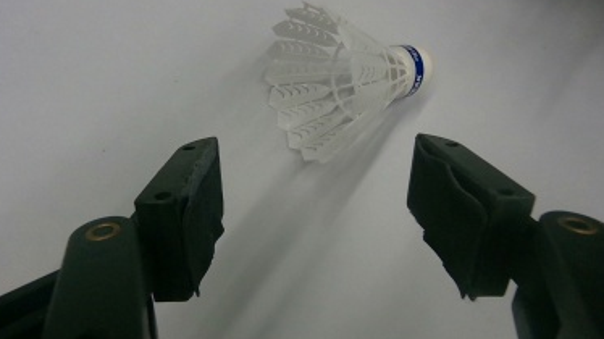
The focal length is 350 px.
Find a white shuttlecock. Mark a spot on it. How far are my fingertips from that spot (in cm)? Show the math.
Where the fingertips would meet: pixel (307, 160), depth ≈ 10.8 cm
White shuttlecock: pixel (338, 75), depth ≈ 18.1 cm
Forward = object depth - fingertip depth = 18.1 - 10.8 = 7.3 cm
Right of the fingertips ≈ 1.9 cm
Down from the fingertips ≈ -4.8 cm
Total distance = sqrt(forward^2 + right^2 + down^2) = sqrt(7.3^2 + 1.9^2 + (-4.8)^2) = 8.9 cm
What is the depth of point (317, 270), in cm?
15.9
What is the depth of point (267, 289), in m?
0.154
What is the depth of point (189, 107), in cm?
17.1
